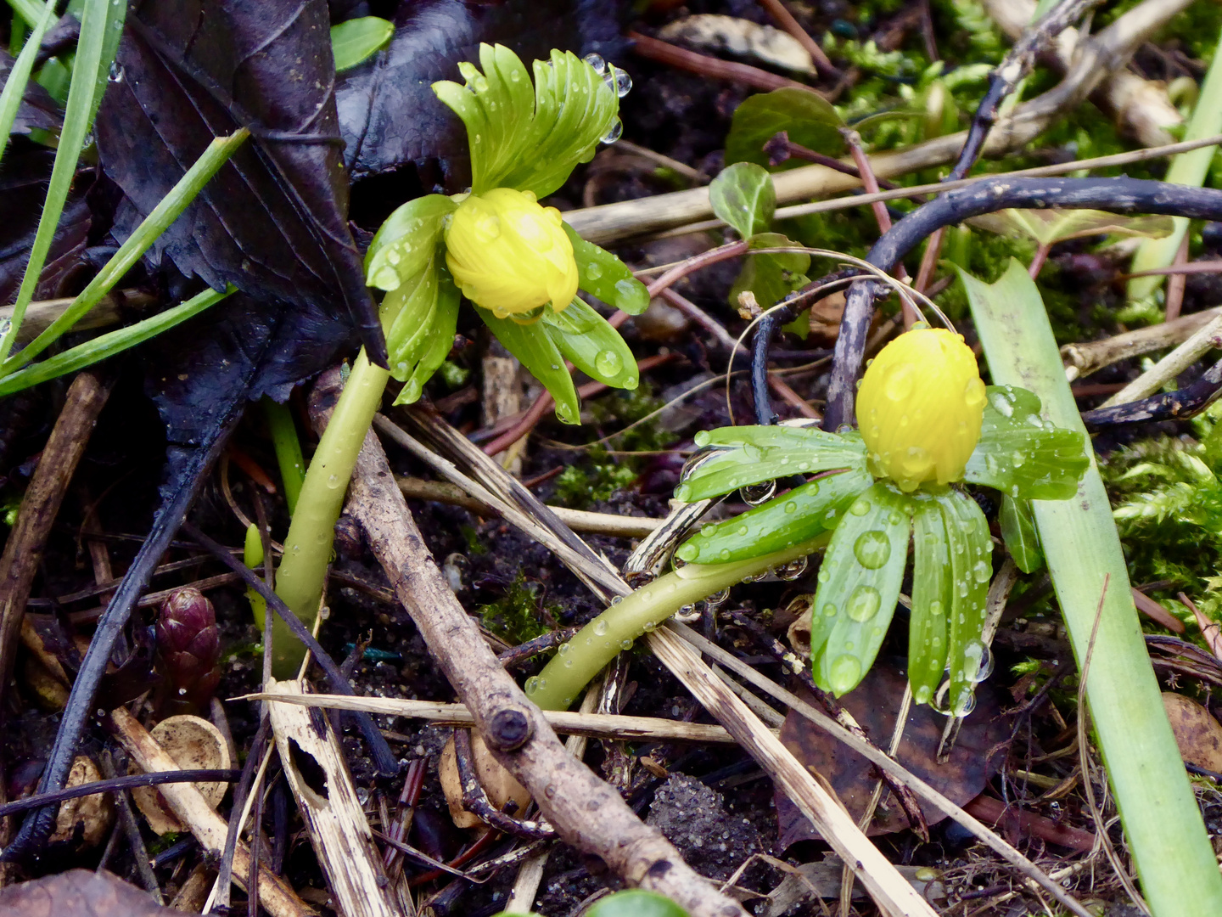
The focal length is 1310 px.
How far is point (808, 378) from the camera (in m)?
0.16
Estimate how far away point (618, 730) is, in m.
0.12
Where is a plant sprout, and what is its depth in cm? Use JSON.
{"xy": [488, 274], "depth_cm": 11.2}
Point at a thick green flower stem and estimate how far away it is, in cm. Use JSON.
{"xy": [322, 509], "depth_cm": 12.5}
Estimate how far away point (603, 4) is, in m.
0.15
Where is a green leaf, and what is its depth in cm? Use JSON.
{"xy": [966, 593], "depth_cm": 11.0}
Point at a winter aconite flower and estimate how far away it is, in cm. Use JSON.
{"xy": [892, 509], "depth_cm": 11.2}
